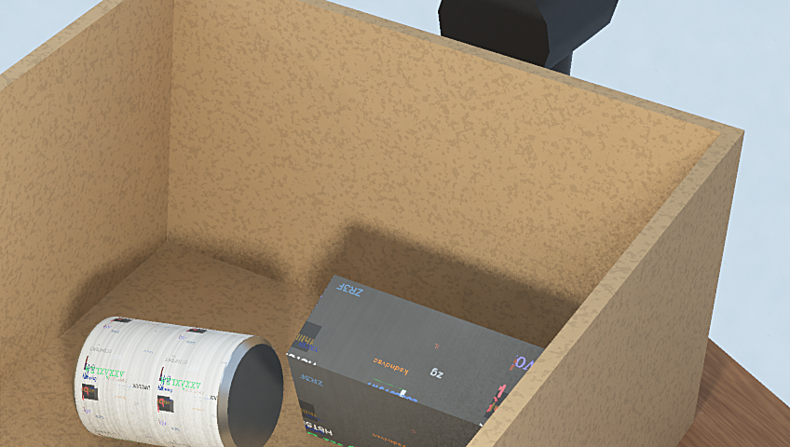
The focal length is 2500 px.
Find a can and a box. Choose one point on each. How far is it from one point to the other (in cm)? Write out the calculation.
Can: pixel (177, 385), depth ≈ 147.7 cm
Box: pixel (399, 371), depth ≈ 148.1 cm
Offset in the image plane ≈ 13.1 cm
Depth offset = 148.1 − 147.7 = 0.4 cm
Total distance = √(offset in the image plane² + depth offset²) = √(13.1² + 0.4²) = 13.1 cm
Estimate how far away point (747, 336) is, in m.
3.294
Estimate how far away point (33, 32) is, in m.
3.830
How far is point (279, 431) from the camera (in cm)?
156.8
